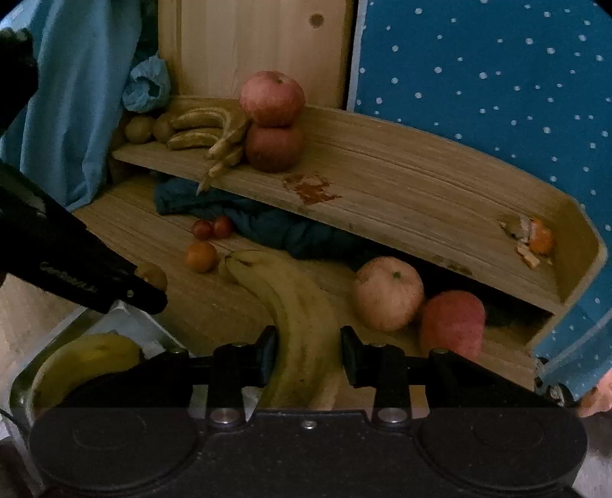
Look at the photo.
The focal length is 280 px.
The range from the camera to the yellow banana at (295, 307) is 14 cm.
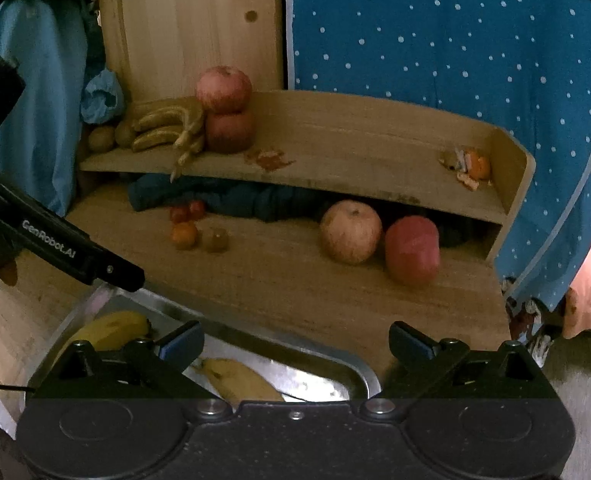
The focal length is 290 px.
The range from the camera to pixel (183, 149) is 33 cm.
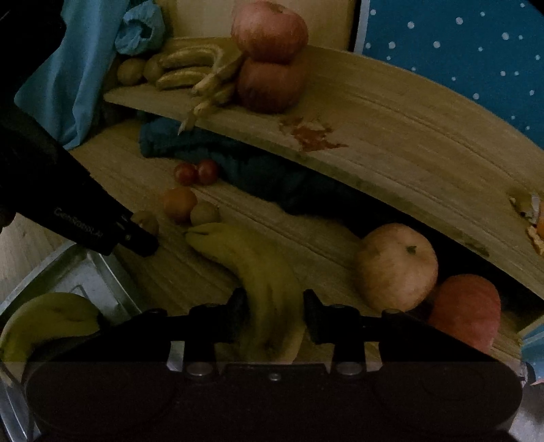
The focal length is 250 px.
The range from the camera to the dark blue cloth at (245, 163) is 24 cm.
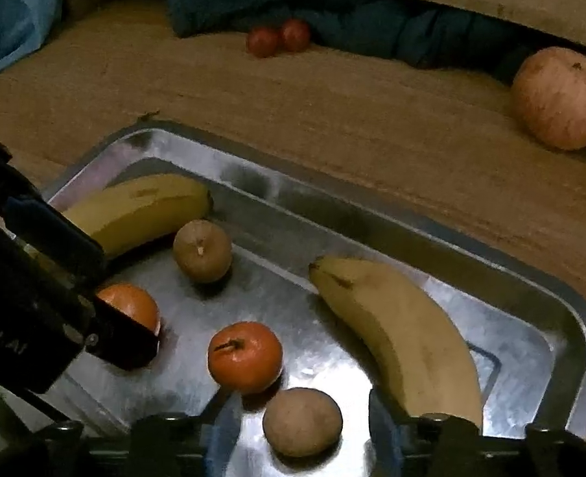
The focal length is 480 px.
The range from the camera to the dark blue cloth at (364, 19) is 33 cm.
